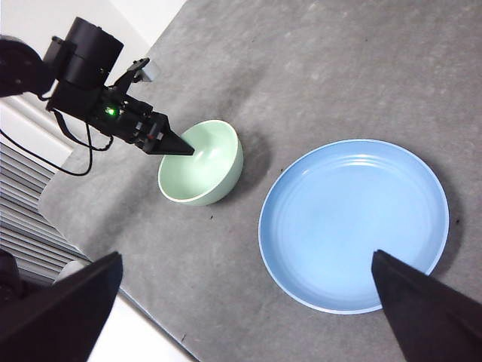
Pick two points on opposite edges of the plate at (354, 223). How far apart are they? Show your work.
True size ≈ 19.5 cm
Opposite edges: (274, 280), (430, 169)
Size in pixels = √((430 − 274)² + (280 − 169)²) = 191 px
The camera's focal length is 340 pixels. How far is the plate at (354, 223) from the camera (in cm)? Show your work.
Distance = focal length × true size ÷ size in pixels = 340 × 19.5 ÷ 191 = 34.7 cm
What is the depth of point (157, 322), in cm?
44.3
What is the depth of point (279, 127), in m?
0.51
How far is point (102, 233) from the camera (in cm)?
58.7
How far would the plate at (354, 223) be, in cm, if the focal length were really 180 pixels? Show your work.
Distance = focal length × true size ÷ size in pixels = 180 × 19.5 ÷ 191 = 18.4 cm
